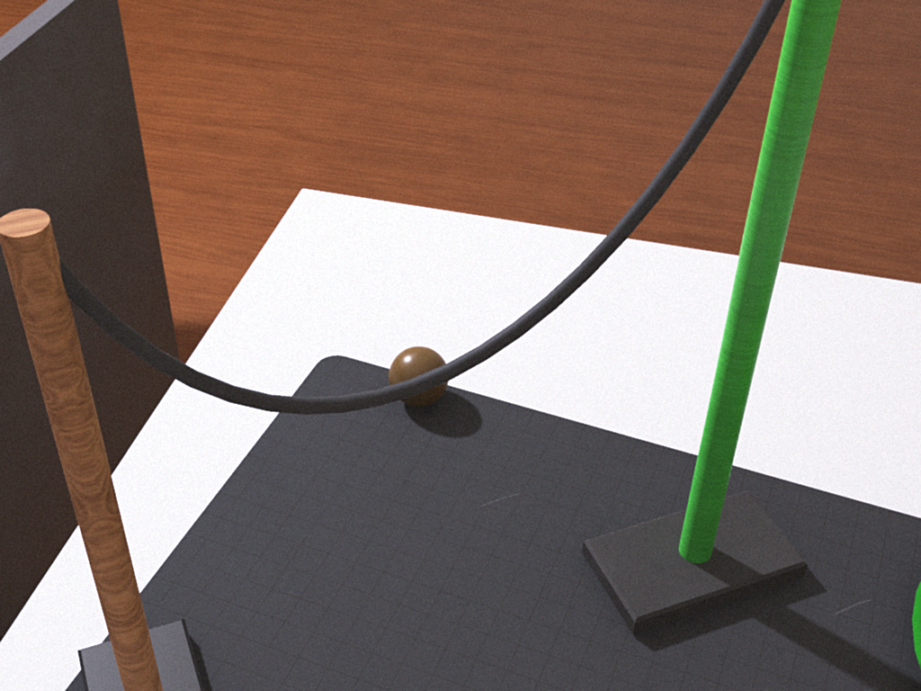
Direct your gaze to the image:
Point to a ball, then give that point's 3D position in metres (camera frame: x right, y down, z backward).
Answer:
[414,367], at (-0.032, 0.015, -0.817)

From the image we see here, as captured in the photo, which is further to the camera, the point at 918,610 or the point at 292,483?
the point at 292,483

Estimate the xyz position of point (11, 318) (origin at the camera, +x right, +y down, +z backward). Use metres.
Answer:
(-0.353, -0.022, -0.929)

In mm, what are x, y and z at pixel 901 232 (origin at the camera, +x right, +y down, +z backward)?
(811, -208, -2176)

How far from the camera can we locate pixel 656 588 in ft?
2.31

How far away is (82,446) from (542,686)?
12.24 inches

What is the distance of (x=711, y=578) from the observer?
710 millimetres

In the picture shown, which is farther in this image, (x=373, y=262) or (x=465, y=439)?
(x=373, y=262)

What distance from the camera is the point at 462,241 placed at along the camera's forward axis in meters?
1.01

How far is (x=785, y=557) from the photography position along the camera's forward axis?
0.72 m

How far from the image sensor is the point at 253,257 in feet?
6.81

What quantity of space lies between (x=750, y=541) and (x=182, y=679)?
13.72 inches

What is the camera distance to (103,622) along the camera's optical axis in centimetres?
69.7

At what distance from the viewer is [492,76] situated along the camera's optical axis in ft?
8.62

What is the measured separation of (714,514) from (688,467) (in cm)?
11.2

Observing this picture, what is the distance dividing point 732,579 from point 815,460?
5.68 inches

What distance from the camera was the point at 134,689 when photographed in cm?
59.0

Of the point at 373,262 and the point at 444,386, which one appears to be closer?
the point at 444,386
